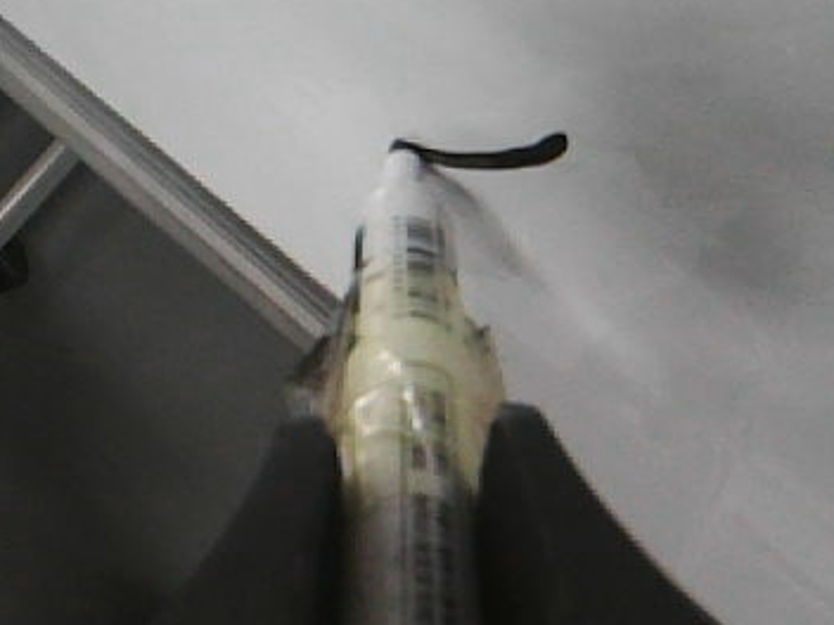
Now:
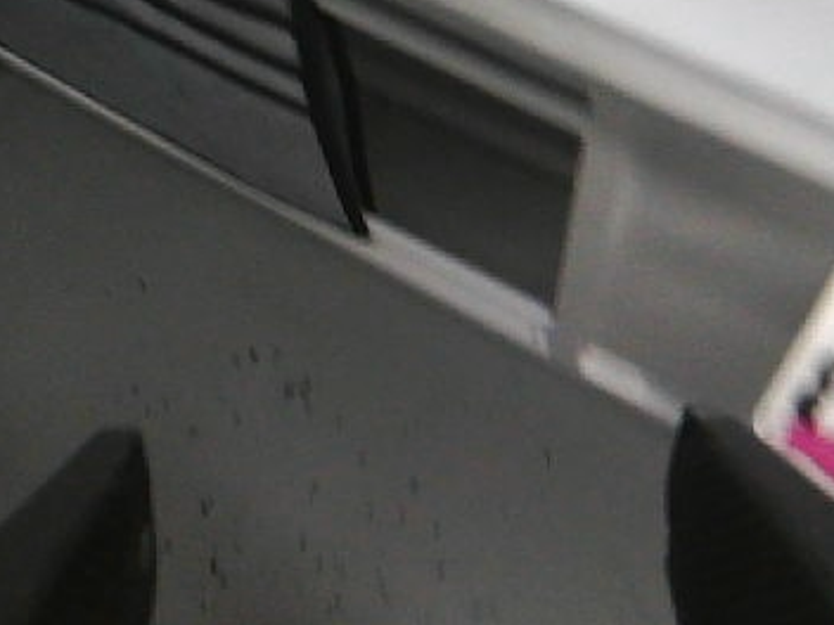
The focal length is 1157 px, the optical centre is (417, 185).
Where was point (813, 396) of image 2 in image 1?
out of view
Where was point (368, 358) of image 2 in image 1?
hidden
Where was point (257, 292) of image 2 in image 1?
hidden
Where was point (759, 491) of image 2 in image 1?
on the gripper
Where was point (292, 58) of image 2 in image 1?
hidden
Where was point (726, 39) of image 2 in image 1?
out of view
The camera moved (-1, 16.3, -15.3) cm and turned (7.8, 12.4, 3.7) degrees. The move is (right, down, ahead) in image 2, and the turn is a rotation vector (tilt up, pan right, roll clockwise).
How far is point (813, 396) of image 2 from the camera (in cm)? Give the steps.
In image 1: out of view, so can't triangulate
Estimated depth: about 43.1 cm
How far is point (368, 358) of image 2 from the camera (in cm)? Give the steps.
In image 1: hidden, so can't triangulate
Estimated depth: about 115.8 cm
